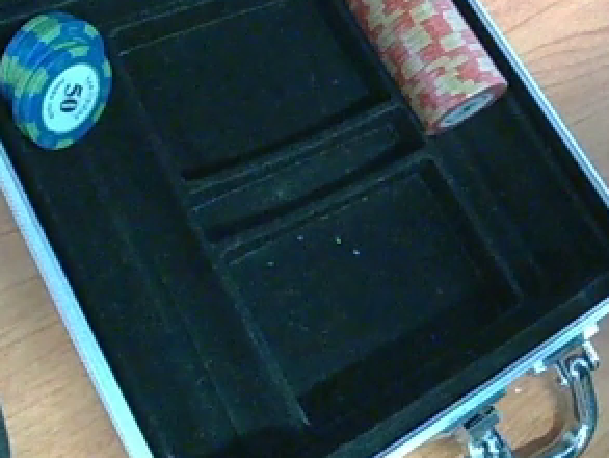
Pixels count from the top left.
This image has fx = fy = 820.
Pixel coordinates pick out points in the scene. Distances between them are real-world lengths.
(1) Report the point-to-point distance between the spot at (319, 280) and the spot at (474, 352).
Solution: 0.064 m.
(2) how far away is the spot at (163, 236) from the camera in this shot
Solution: 0.299 m.
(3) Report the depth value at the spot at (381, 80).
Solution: 0.336 m.
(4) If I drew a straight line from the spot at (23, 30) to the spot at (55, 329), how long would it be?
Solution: 0.103 m.
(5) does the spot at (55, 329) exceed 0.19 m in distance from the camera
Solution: Yep.
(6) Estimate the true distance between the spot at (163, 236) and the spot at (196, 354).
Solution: 0.044 m.
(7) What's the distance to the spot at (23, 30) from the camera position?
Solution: 0.281 m.
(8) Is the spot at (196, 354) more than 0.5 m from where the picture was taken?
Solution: Nope.
